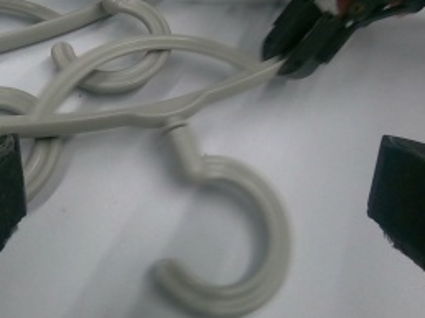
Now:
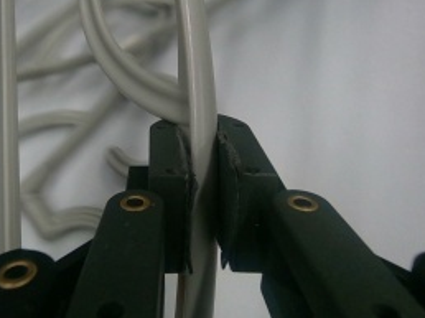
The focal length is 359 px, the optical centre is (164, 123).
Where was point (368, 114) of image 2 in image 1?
[335, 116]
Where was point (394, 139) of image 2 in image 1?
[354, 143]
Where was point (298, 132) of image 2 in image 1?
[268, 108]
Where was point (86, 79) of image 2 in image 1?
out of view
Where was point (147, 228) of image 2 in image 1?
on the gripper
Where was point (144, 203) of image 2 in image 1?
on the gripper
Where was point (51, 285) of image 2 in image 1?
on the gripper
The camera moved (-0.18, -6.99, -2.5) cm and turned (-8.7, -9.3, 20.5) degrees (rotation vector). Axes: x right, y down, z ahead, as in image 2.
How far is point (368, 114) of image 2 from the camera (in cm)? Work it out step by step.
Same point in image 1: (335, 116)
Lens distortion: small
Without the rotation = (335, 116) rotated by (8.7, 9.3, -20.5) degrees = (393, -20)
Shift in y = -20 - 114 = -134 px
Pixels from centre = -20 - 123 = -143 px
Depth = (focal length × move down - pixels from centre × move ahead) / shift = (359 × (-6.99) - (-143) × (-2.5)) / (-134) = (-2509.41 - 357.5) / (-134) = -2866.91 / (-134) = 21.4 cm
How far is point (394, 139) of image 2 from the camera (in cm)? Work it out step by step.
Same point in image 1: (354, 143)
Lens distortion: small
Without the rotation = (354, 143) rotated by (8.7, 9.3, -20.5) degrees = (424, 1)
Shift in y = 1 - 139 = -138 px
Pixels from centre = 1 - 123 = -122 px
Depth = (focal length × move down - pixels from centre × move ahead) / shift = (359 × (-6.99) - (-122) × (-2.5)) / (-138) = (-2509.41 - 305) / (-138) = -2814.41 / (-138) = 20.4 cm
